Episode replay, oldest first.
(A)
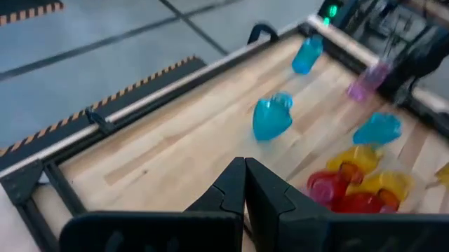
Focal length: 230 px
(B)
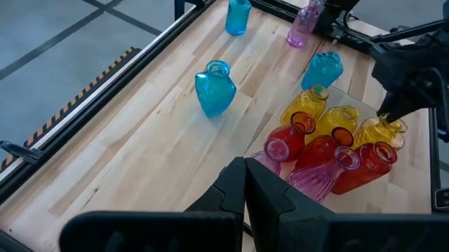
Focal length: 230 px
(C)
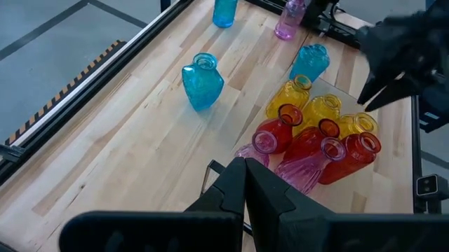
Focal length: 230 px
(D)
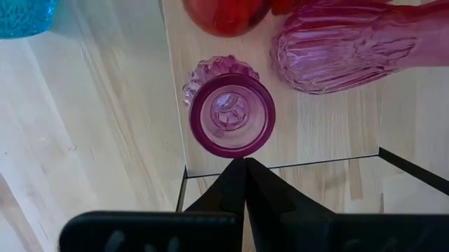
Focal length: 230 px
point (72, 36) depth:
0.226 meters
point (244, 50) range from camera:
0.198 meters
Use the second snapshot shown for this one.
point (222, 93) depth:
0.454 meters
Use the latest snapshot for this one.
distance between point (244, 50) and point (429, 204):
0.336 meters
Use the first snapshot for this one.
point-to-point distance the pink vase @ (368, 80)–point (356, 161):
0.368 meters
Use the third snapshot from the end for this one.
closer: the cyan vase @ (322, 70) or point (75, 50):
the cyan vase @ (322, 70)
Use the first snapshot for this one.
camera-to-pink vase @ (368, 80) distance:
0.665 meters
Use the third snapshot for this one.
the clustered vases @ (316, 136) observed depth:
0.372 meters
